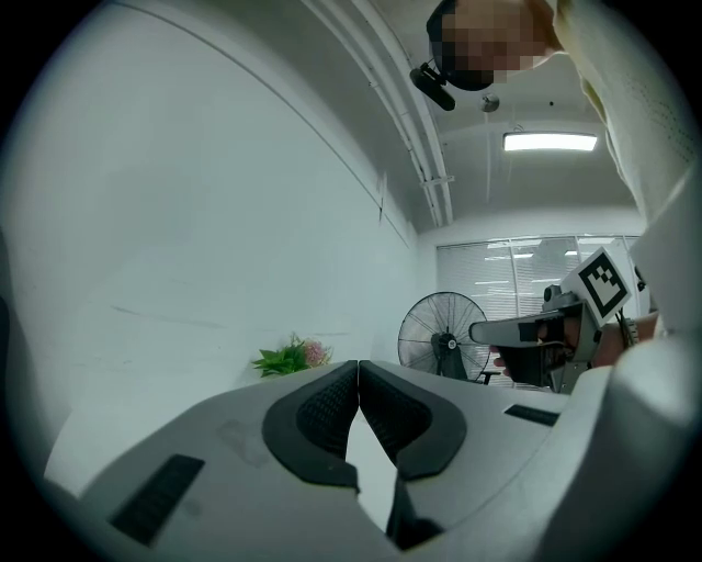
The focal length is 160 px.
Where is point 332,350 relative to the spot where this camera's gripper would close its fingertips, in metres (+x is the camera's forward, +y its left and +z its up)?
(0.714, 0.123, -0.315)

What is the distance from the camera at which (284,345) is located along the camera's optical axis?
59.5 centimetres

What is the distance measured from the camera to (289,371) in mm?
471

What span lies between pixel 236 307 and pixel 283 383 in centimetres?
51.2

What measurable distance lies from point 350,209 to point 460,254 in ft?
6.258

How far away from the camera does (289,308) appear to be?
0.627m

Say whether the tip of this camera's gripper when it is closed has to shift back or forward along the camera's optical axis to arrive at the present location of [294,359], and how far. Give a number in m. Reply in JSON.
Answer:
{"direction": "forward", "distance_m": 0.390}

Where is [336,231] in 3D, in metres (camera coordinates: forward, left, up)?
(0.887, 0.103, 0.273)

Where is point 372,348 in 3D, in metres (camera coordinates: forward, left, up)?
(1.171, -0.130, -0.505)

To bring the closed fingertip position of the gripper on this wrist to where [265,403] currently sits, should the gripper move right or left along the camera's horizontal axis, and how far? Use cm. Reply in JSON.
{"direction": "left", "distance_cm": 4.5}

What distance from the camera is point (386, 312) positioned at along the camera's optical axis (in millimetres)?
1397

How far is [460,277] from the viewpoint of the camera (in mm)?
2069

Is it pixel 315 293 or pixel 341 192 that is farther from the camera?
pixel 341 192

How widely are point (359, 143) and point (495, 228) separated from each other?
83.83 inches

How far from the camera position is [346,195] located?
0.975m

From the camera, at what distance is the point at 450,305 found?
44.62 inches

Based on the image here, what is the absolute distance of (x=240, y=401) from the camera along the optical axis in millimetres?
54

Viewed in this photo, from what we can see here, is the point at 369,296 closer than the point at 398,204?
Yes

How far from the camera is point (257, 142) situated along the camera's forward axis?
0.484 metres

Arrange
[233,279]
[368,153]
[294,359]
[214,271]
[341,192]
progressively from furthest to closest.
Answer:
[368,153] > [341,192] > [294,359] > [233,279] > [214,271]

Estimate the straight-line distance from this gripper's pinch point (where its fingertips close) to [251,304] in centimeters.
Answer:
52.8

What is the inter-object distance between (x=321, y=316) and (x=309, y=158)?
80.6 cm

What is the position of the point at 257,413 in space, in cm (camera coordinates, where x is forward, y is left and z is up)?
(4.8, 3.8, -5.1)

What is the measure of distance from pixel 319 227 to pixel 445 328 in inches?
43.25

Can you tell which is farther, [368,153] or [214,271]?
[368,153]

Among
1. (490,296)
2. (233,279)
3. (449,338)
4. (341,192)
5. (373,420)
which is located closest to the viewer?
(373,420)

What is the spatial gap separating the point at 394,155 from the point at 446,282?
192.3 cm
